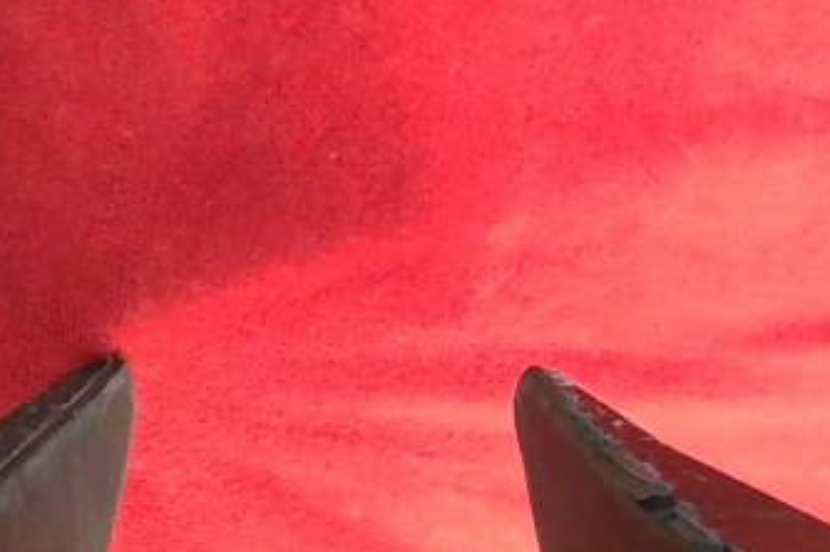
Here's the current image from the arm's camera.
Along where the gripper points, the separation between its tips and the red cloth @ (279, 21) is 0.03 m.
